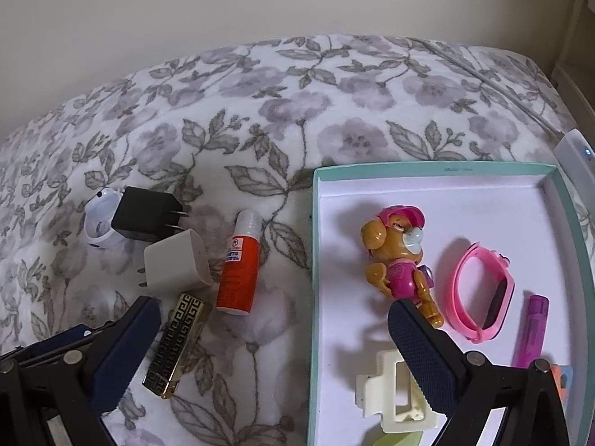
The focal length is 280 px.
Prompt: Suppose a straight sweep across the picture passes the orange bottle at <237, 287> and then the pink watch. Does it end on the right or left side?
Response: right

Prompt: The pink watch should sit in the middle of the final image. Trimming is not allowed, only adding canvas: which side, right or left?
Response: right

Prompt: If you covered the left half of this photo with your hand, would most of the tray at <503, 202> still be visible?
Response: yes

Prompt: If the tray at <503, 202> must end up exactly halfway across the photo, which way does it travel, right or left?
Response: left

